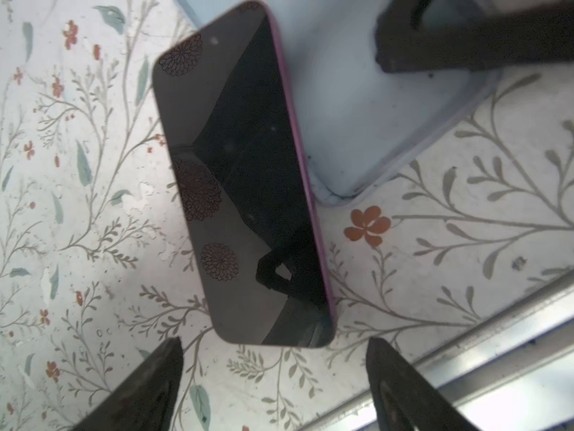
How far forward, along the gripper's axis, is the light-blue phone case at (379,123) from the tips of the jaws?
4.6 centimeters.
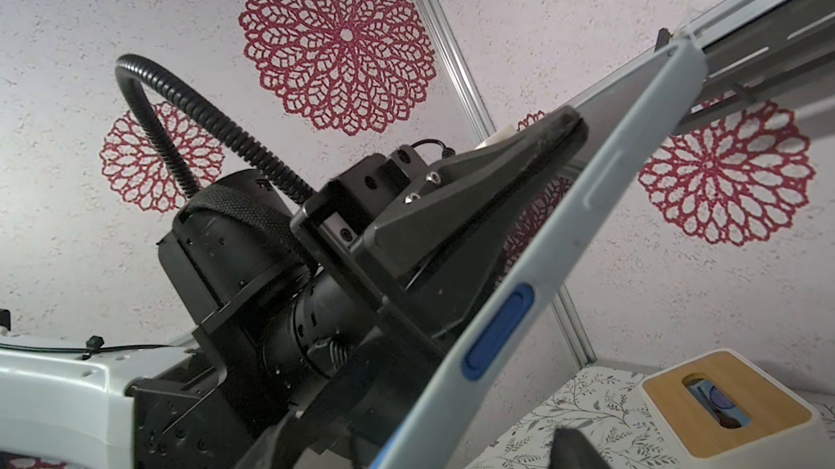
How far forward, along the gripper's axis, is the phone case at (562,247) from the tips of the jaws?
1.2 centimeters.
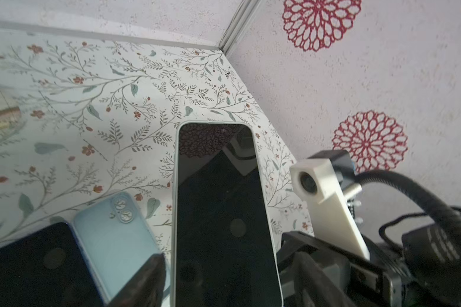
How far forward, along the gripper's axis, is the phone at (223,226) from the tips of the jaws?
4.4 centimeters.
